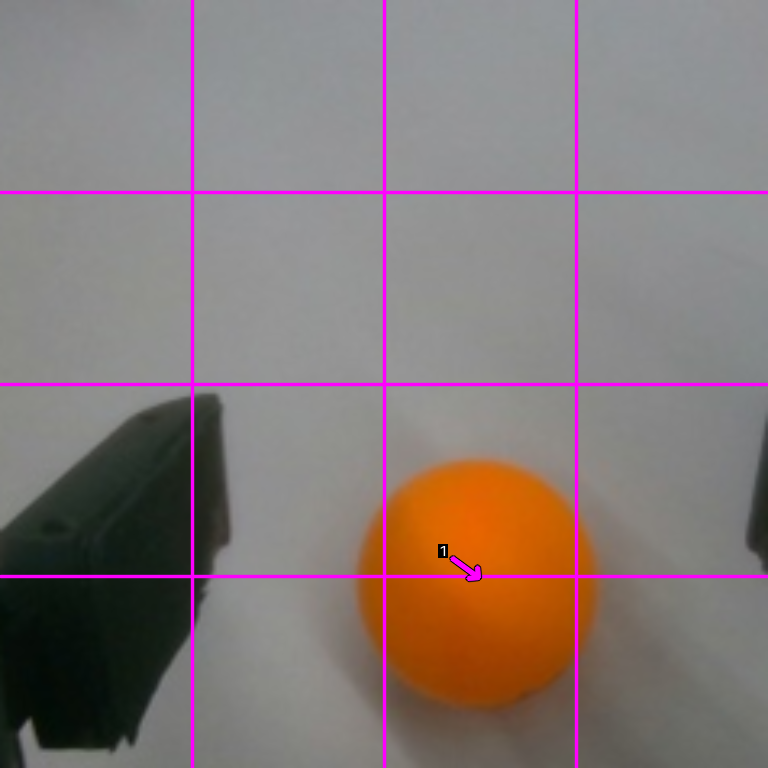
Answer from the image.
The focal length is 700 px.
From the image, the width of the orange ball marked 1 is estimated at 4.0 cm.
